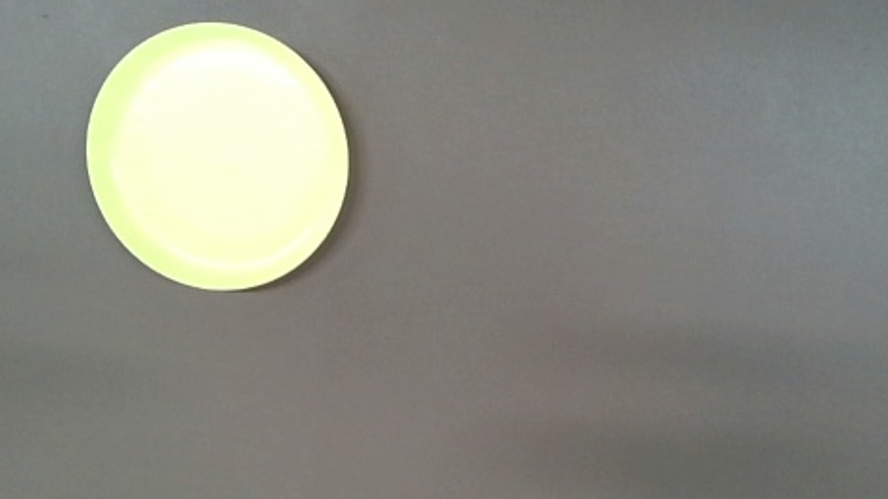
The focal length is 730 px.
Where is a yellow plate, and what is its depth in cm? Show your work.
Pixel: (218, 158)
Edges: (217, 23), (217, 287)
Apparent size = 287 - 23 = 264 px
True size ≈ 18.5 cm
Distance from the camera = focal length × true size / apparent size = 730 × 18.5 / 264 = 51.2 cm
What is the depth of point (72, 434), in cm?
57.0
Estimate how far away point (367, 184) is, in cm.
52.7
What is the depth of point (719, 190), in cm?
52.3
